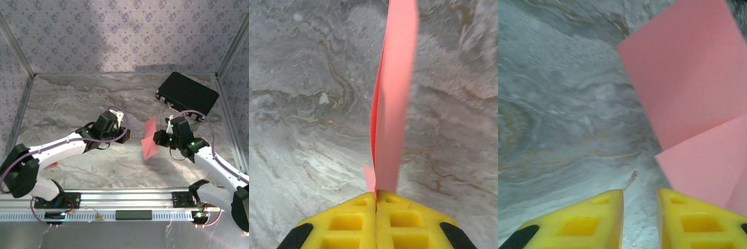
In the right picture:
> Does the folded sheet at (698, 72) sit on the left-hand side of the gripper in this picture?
no
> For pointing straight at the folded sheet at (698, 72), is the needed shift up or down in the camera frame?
Should be up.
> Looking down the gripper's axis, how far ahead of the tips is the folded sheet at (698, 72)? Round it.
Around 0.10 metres to go.
